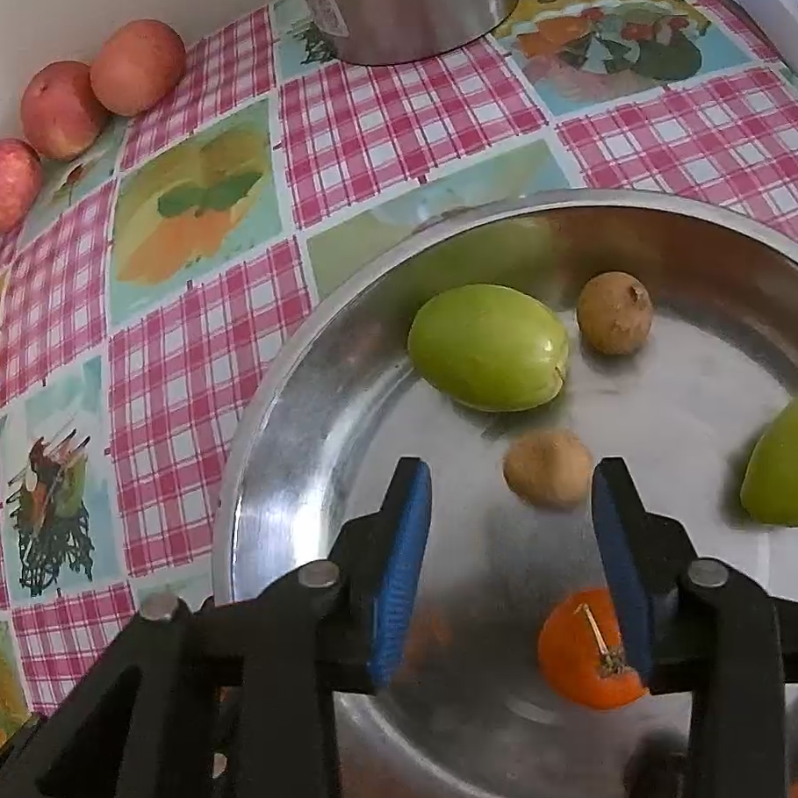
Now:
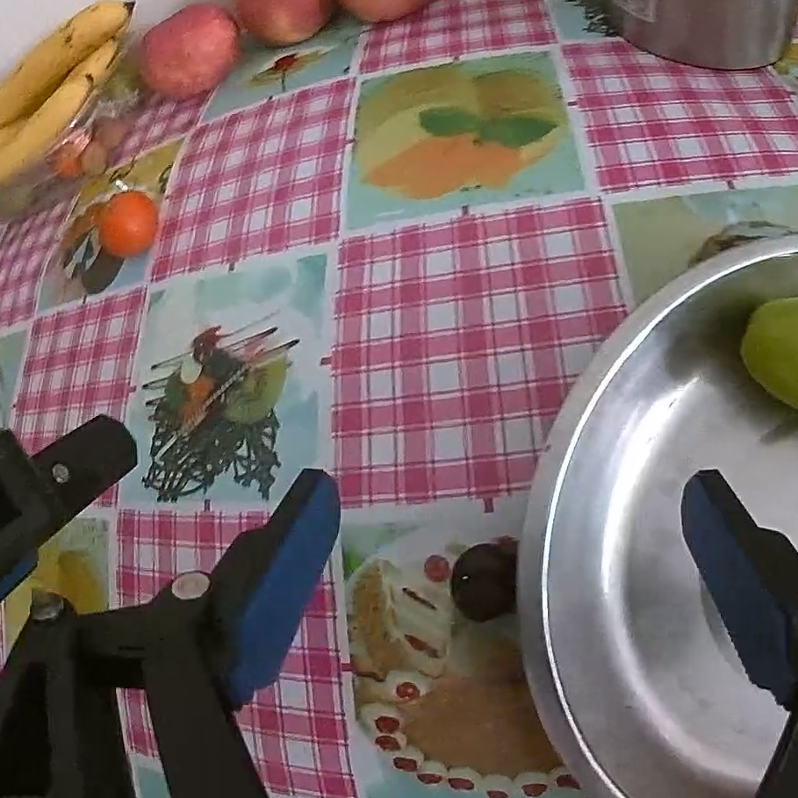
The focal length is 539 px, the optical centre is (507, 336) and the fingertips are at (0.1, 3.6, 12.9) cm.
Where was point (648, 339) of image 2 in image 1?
[297, 377]
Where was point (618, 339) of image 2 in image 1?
[265, 386]
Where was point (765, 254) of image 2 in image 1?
[409, 253]
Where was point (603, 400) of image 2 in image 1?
[265, 449]
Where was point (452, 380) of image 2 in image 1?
[189, 447]
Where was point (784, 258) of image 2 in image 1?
[435, 250]
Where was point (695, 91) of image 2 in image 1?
[398, 90]
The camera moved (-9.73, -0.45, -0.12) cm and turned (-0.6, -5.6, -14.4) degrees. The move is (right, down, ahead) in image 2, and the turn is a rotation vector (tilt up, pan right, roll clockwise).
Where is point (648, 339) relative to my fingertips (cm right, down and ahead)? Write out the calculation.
Match in image 1: (297, 377)
Lens distortion: small
Without the rotation = (297, 377) rotated by (0.6, 5.6, 14.4) degrees = (352, 325)
Disparity in x = 352 - 648 = -296 px
Pixels from centre = 352 - 507 = -155 px
Depth = (focal length * move right - pixels from centre * move ahead) / disparity = (539 * (-9.73) - (-155) * (-0.12)) / (-296) = (-5244.47 - 18.6) / (-296) = -5263.07 / (-296) = 17.8 cm
Right of the camera = (x - centre x) * depth / focal length = (648 - 507) * 17.8 / 539 = 4.7 cm
Down from the camera = (y - centre y) * depth / focal length = (339 - 336) * 17.8 / 539 = 0.1 cm
From the fingertips = (right, down, depth) - fingertips = (4.7, 0.1, 17.8) - (0.1, 3.6, 12.9) = (4.6, -3.5, 4.9) cm
Would closing now pinch that exact spot? no
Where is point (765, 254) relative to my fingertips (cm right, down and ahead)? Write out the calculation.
Match in image 1: (409, 253)
Lens distortion: too large to triangulate
Depth ≈ 17.3 cm
Right of the camera ≈ 9.1 cm
Down from the camera ≈ -2.9 cm
From the fingertips = (right, down, depth) - fingertips = (9.1, -2.9, 17.3) - (0.1, 3.6, 12.9) = (9.0, -6.5, 4.4) cm
Would closing now pinch that exact spot? no
